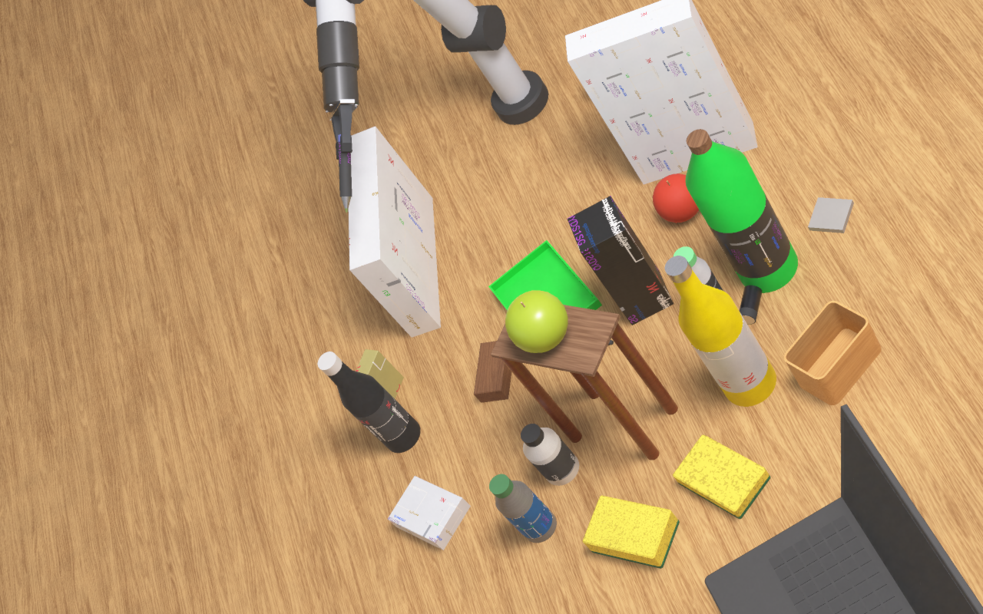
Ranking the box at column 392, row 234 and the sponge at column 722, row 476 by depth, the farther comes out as the box.
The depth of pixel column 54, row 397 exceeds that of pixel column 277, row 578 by 0.44 meters.
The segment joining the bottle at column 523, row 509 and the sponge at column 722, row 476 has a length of 0.27 meters.
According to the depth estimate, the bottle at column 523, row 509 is 2.13 meters from the camera.
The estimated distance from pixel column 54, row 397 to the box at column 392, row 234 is 0.78 meters.
